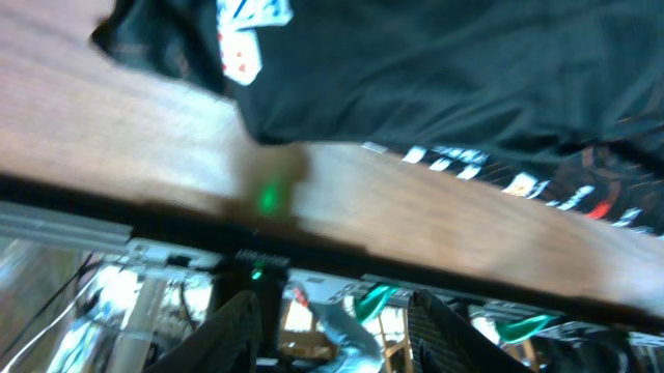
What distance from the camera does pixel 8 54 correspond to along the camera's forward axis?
0.520 feet

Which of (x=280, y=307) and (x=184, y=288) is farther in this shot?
(x=280, y=307)

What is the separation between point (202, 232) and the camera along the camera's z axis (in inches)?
10.88

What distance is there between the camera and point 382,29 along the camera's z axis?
14.8 centimetres

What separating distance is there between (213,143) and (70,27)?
8.5cm

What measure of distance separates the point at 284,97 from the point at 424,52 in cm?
6.8

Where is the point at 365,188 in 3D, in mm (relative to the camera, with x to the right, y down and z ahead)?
(22, 1, 244)

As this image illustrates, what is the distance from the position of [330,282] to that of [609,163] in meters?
0.23

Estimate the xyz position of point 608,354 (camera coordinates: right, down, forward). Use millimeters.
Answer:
(369, 227, 450)

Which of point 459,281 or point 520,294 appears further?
point 520,294

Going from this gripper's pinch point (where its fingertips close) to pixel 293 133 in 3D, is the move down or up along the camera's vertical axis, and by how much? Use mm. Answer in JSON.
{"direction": "up", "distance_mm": 61}

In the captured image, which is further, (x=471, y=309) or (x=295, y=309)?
(x=471, y=309)

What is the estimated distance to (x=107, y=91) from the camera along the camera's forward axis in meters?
0.18

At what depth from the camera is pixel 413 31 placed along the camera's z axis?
149mm

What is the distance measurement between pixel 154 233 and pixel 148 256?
0.02 metres

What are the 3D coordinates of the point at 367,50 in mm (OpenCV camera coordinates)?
(15, -62, 151)

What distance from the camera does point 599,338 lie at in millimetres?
462

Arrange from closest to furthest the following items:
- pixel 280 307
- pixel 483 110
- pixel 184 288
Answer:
pixel 483 110
pixel 184 288
pixel 280 307

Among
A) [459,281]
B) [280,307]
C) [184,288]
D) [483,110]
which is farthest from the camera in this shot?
[459,281]

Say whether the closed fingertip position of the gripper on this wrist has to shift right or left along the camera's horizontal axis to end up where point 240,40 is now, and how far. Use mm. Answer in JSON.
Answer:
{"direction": "left", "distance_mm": 40}

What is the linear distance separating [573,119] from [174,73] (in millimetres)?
202

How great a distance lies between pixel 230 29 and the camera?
0.14 m

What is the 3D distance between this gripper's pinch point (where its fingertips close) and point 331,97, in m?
0.10

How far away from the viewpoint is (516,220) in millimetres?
281

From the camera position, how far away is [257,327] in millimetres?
96

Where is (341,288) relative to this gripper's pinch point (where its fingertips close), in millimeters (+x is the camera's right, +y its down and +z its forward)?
(8, 64, 229)

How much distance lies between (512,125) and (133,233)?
0.27m
